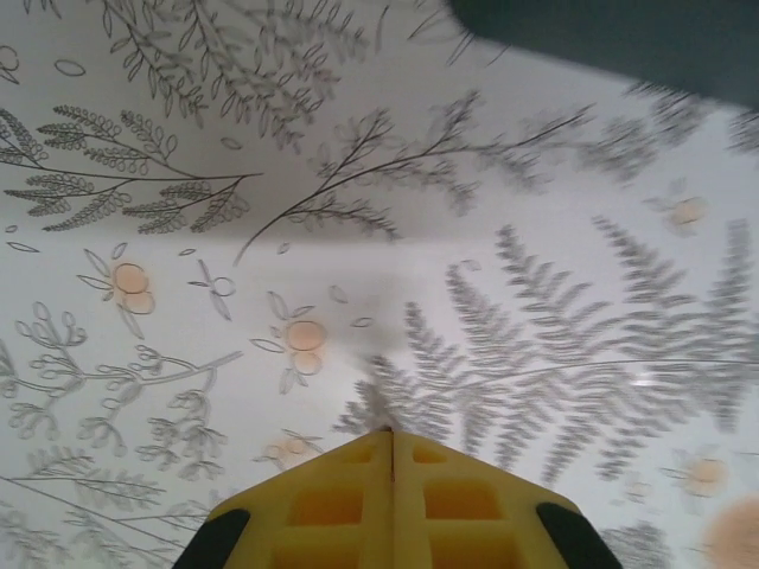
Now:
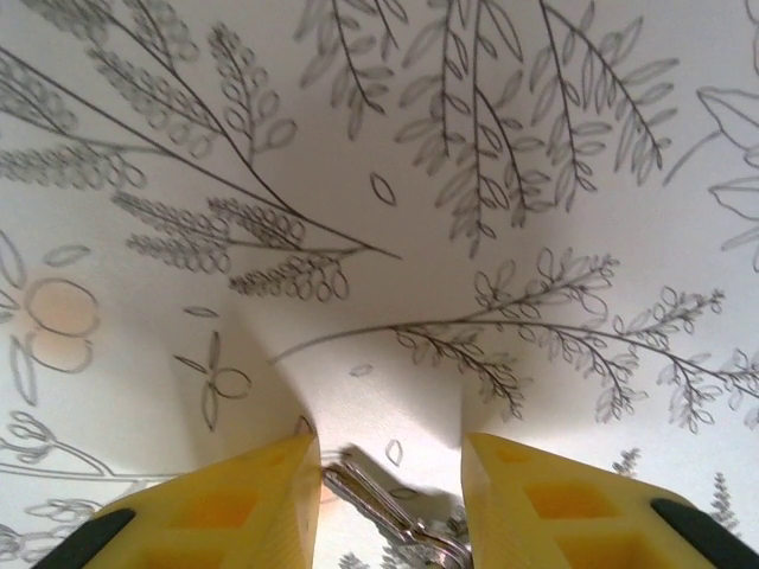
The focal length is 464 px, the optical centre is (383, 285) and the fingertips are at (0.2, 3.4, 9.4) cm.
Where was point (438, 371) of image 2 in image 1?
[326, 229]
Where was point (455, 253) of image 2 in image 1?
[288, 155]
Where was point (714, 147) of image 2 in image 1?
[391, 12]
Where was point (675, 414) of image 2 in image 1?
[514, 187]
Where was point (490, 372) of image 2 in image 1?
[359, 215]
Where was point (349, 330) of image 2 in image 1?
[262, 227]
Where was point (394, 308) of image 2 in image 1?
[277, 203]
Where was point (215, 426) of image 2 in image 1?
[230, 316]
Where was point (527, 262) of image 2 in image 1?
[331, 139]
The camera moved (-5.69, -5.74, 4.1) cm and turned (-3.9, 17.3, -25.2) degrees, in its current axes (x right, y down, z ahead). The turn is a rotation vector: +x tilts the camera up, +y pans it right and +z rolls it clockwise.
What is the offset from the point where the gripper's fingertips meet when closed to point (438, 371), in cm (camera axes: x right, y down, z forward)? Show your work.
Same point in image 1: (326, 229)
Lens distortion: small
With the camera's turn undone = (326, 229) rotated by (3.9, -17.3, 25.2) degrees = (217, 139)
Parallax in y = 139 - 371 = -232 px
Pixels from centre = 139 - 285 = -146 px
Depth = (focal length * move down - pixels from centre * move ahead) / parallax = (464 * (-5.74) - (-146) * 4.1) / (-232) = (-2663.36 - (-598.6)) / (-232) = -2064.76 / (-232) = 8.9 cm
Right of the camera = (x - centre x) * depth / focal length = (438 - 383) * 8.9 / 464 = 1.1 cm
Down from the camera = (y - centre y) * depth / focal length = (371 - 285) * 8.9 / 464 = 1.6 cm
Offset = (right, down, depth) - fingertips = (1.1, 1.6, 8.9) - (0.2, 3.4, 9.4) = (0.9, -1.8, -0.5) cm
Between the fingers? maybe
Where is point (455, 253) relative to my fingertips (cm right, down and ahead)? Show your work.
Same point in image 1: (288, 155)
Lens distortion: small
With the camera's turn undone = (288, 155) rotated by (3.9, -17.3, 25.2) degrees = (212, 42)
Parallax in x = 212 - 455 = -243 px
Pixels from centre = 212 - 383 = -171 px
Depth = (focal length * move right - pixels from centre * move ahead) / parallax = (464 * (-5.69) - (-171) * 4.1) / (-243) = (-2640.16 - (-701.1)) / (-243) = -1939.06 / (-243) = 8.0 cm
Right of the camera = (x - centre x) * depth / focal length = (455 - 383) * 8.0 / 464 = 1.2 cm
Down from the camera = (y - centre y) * depth / focal length = (253 - 285) * 8.0 / 464 = -0.6 cm
Offset = (right, down, depth) - fingertips = (1.2, -0.6, 8.0) - (0.2, 3.4, 9.4) = (1.0, -4.0, -1.4) cm
Between the fingers? no
